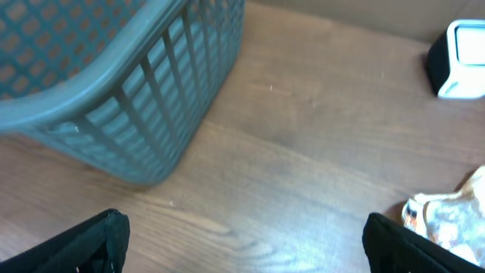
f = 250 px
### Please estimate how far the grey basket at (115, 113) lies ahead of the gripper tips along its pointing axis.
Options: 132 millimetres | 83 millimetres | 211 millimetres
132 millimetres

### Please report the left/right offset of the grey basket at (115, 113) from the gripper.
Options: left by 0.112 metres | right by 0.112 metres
left by 0.112 metres

